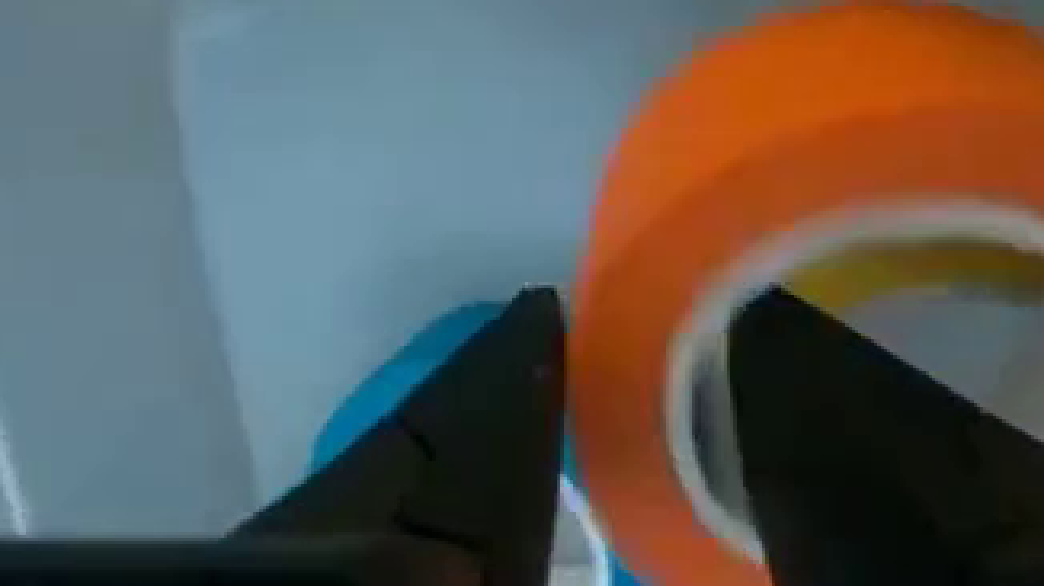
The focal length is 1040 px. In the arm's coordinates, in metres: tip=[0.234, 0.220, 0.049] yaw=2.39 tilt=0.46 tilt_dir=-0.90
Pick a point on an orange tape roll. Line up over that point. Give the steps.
Orange tape roll: at (920, 257)
Where the gripper would land: (643, 325)
Gap right in the picture: about 0.027 m
Gap up in the picture: about 0.010 m
Picture right, in the arm's axes = (cos(yaw), sin(yaw)) = (cos(2.39), sin(2.39)) = (-0.731, 0.683)
Picture up, in the arm's axes = (-sin(yaw), cos(yaw)) = (-0.683, -0.731)
Move = gap right * picture right + gap up * picture up = 0.027 * (-0.731, 0.683) + 0.010 * (-0.683, -0.731) = (-0.027, 0.011) m
New position = tip + move = (0.234, 0.220) + (-0.027, 0.011) = (0.207, 0.231) m
Length of the move = sqrt((-0.027)^2 + 0.011^2) = 0.029 m
Lined up already (within 0.02 m)? 0.029 >= 0.02, so no
